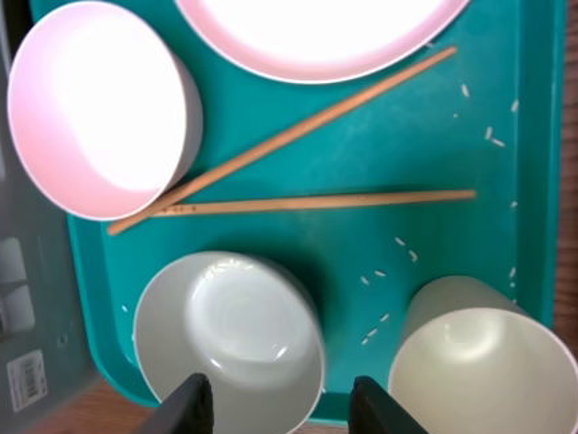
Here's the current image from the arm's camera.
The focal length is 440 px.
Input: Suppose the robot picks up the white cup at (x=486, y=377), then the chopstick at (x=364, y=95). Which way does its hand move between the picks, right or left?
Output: left
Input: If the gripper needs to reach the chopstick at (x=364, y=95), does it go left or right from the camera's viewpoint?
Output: right
